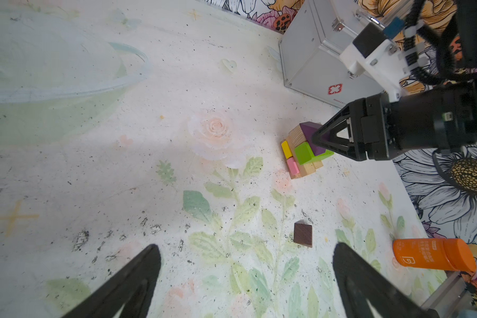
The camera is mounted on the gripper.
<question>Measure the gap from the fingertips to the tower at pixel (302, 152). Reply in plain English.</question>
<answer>Straight-line range from the fingertips to the tower at pixel (302, 152): 23 centimetres.</answer>
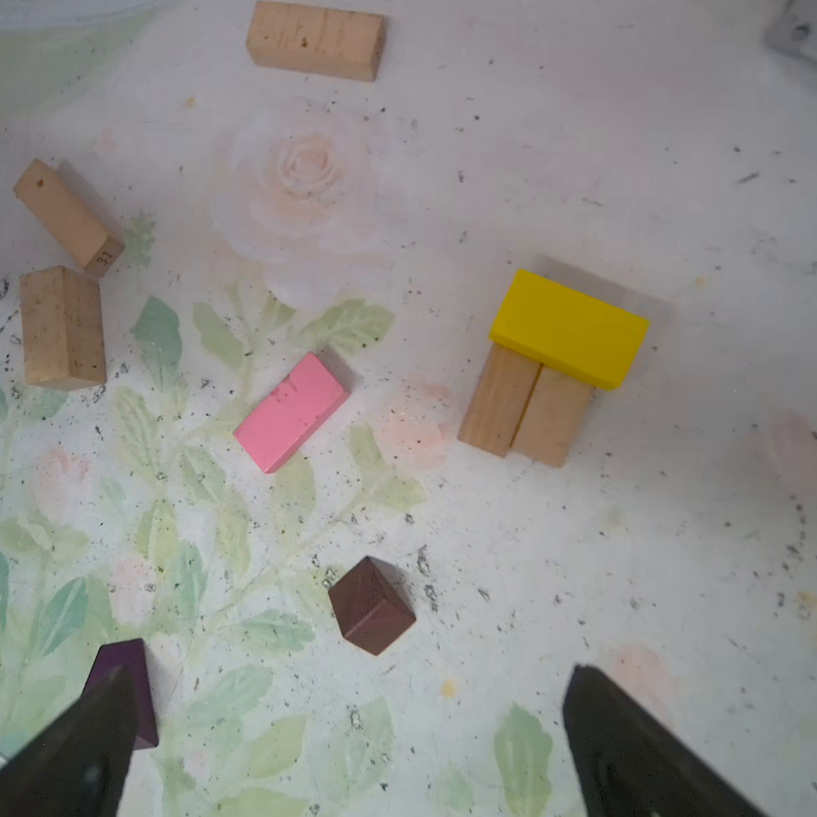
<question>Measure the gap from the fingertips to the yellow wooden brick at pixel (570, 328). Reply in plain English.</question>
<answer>Straight-line range from the fingertips to the yellow wooden brick at pixel (570, 328): 17 centimetres.</answer>
